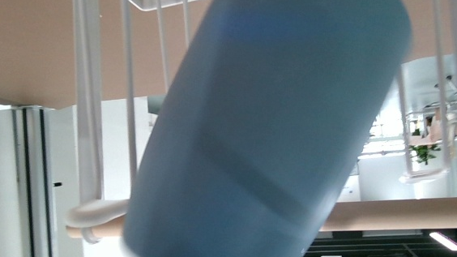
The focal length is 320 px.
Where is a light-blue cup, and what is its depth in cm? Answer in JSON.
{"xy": [264, 144], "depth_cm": 9.3}
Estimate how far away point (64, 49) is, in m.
0.334
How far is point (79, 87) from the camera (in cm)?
16.1
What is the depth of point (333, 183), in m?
0.106
